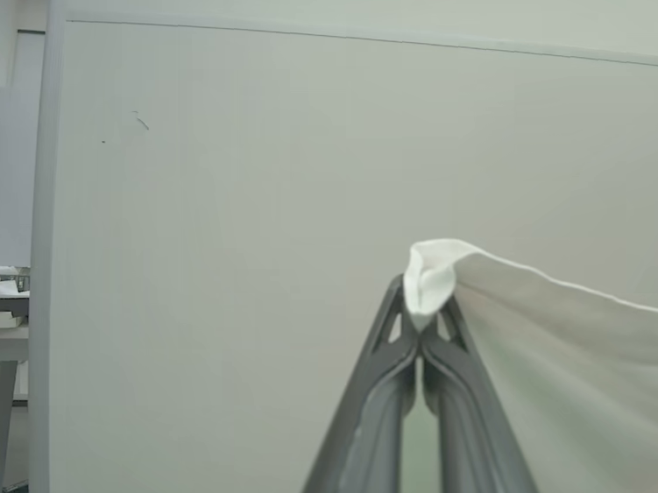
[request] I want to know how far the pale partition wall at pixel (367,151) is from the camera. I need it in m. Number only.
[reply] 0.636
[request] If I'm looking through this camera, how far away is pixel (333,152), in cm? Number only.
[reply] 64.0
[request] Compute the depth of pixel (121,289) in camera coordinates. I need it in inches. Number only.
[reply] 25.8
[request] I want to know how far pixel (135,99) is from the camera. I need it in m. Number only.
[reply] 0.664
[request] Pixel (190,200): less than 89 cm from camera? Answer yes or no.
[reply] Yes
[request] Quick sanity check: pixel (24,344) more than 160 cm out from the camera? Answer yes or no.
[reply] No
